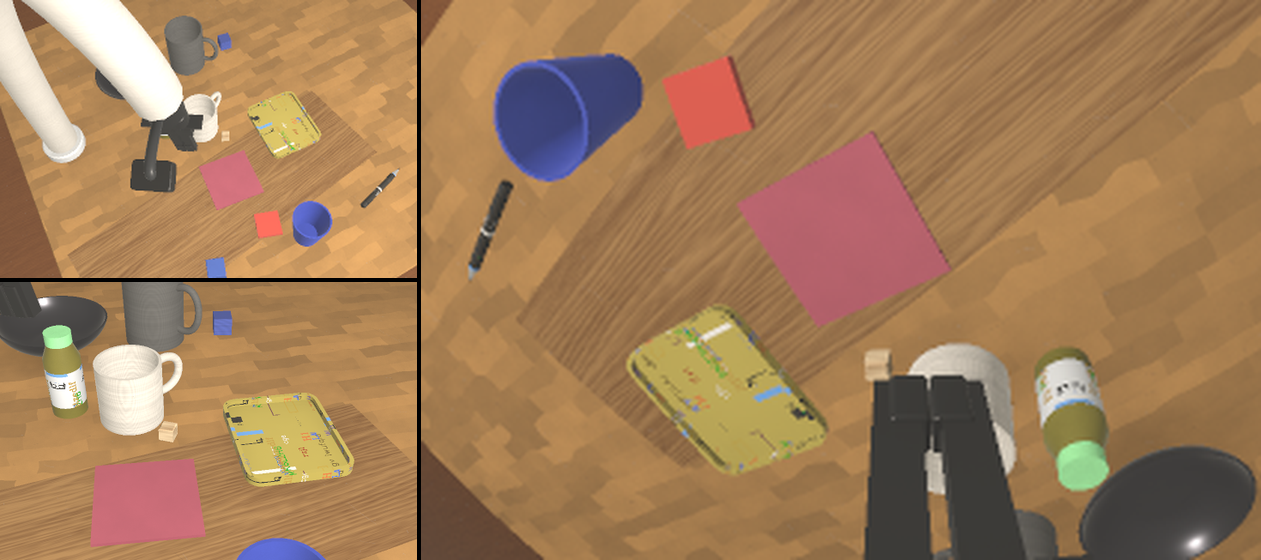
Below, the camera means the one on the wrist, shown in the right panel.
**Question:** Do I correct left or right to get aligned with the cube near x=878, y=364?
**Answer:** Left.

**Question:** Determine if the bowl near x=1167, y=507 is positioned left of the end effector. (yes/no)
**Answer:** No.

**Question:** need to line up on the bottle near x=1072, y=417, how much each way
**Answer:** Right by 9.8 cm, down by 10.9 cm.

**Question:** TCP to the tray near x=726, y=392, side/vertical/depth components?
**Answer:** Left by 14.2 cm, down by 15.1 cm, forward by 24.7 cm.

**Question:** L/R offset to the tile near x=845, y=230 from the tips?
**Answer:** Left by 4.2 cm.

